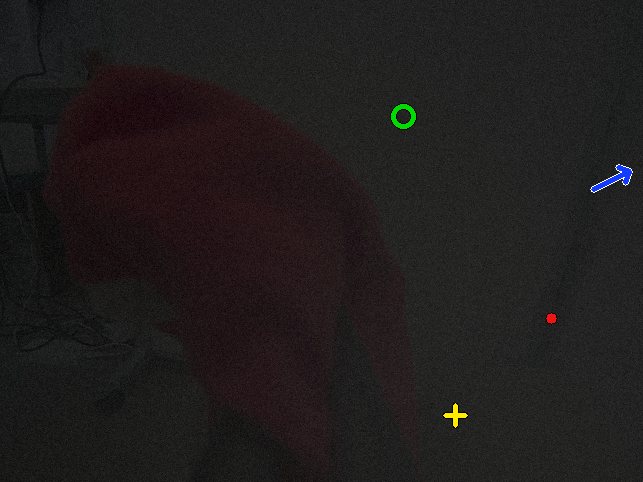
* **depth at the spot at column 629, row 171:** 0.648 m
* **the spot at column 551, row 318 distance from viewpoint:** 0.733 m
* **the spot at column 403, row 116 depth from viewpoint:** 0.678 m
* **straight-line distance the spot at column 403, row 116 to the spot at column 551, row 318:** 0.543 m
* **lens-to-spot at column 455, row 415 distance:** 0.443 m
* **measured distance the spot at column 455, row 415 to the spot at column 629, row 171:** 0.584 m
